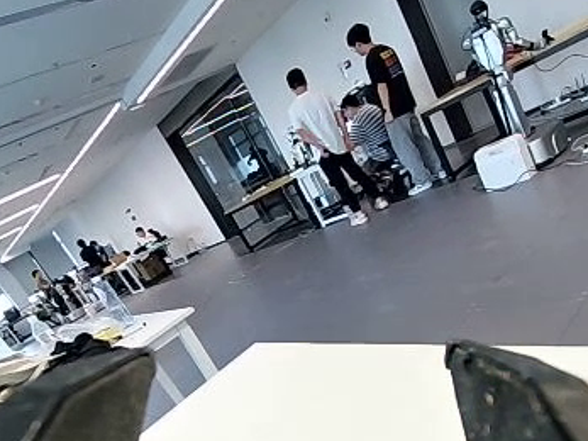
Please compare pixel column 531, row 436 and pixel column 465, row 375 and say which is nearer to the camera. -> pixel column 531, row 436
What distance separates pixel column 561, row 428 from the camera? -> approximately 2.4 inches
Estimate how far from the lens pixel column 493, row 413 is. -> approximately 3.0 inches
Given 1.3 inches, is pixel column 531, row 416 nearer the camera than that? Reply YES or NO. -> NO
